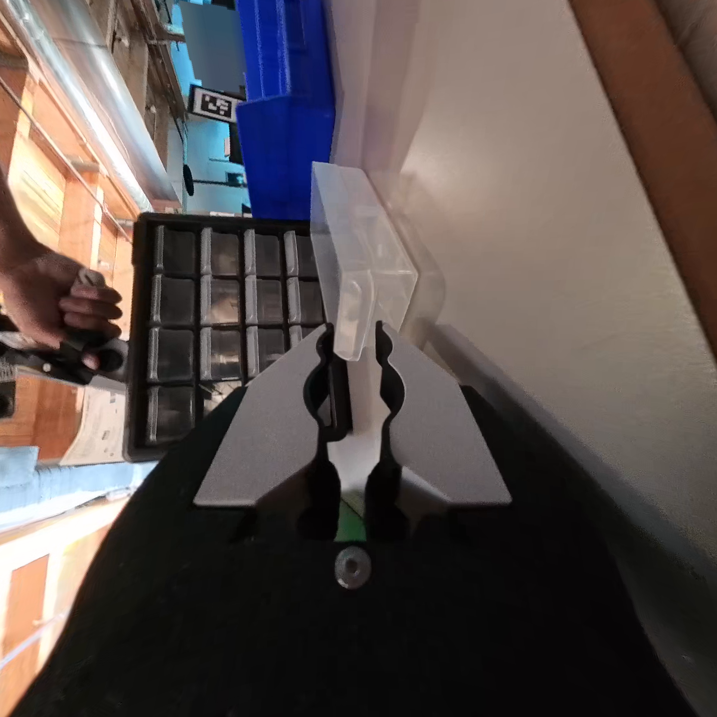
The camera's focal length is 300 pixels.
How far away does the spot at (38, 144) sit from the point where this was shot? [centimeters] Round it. 365cm from the camera.
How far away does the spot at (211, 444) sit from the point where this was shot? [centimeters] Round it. 8cm from the camera.
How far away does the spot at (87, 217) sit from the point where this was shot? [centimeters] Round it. 406cm from the camera.
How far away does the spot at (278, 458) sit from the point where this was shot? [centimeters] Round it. 7cm from the camera.
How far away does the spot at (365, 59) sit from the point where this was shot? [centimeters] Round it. 21cm from the camera.
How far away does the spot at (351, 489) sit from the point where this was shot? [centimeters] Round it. 35cm from the camera.
